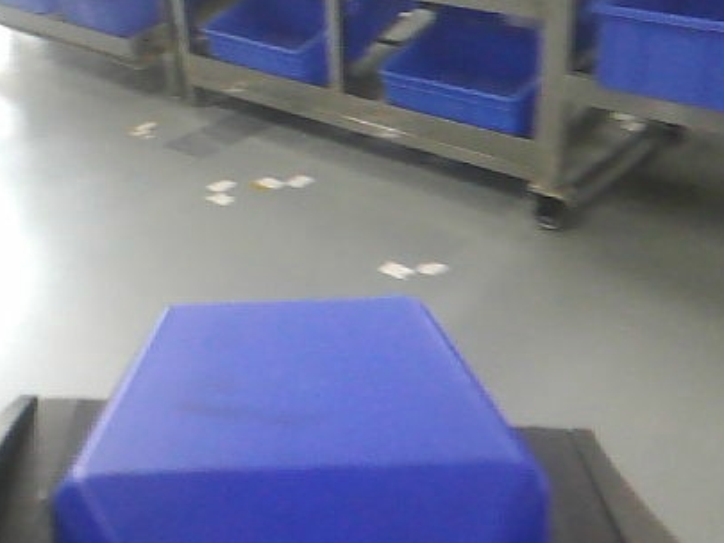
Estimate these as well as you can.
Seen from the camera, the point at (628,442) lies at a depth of 157.8cm.
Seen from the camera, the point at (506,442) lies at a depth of 8.1cm.
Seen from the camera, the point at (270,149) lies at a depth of 260.8cm.
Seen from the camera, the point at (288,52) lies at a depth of 252.6cm.
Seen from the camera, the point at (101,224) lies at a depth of 223.0cm.
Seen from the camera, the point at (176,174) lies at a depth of 247.5cm.
